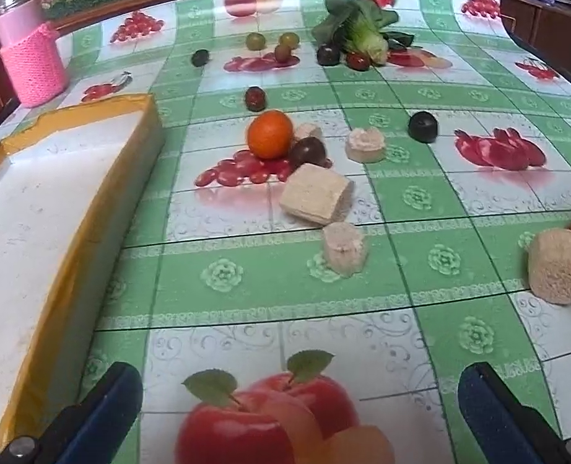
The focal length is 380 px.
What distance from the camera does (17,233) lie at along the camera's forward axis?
24.1 centimetres

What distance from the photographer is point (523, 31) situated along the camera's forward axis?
3.565 feet

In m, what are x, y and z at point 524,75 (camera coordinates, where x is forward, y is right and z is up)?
(0.396, 0.309, 0.210)

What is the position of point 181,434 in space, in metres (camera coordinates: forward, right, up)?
(0.143, -0.046, -0.086)

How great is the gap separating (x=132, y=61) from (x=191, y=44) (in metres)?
0.088

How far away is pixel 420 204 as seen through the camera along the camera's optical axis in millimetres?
234

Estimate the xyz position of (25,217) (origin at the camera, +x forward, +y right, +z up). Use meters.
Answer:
(0.253, -0.208, 0.014)

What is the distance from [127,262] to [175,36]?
44.2cm

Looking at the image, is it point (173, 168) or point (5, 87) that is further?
point (5, 87)

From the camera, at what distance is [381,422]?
0.467ft

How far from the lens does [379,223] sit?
0.224 m

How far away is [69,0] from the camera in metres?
0.989

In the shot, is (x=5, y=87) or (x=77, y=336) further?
(x=5, y=87)

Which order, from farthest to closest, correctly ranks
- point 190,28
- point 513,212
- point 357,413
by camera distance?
1. point 190,28
2. point 513,212
3. point 357,413

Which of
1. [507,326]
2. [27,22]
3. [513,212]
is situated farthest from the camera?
[27,22]

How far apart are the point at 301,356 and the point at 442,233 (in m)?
0.115

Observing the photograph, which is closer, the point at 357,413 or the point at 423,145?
the point at 357,413

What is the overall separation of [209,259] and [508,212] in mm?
196

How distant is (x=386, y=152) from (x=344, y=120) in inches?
2.10

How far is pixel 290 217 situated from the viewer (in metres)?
0.231

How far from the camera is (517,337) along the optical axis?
0.530 ft

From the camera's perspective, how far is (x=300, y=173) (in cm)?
21.4

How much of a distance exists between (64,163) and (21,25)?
24.5 centimetres
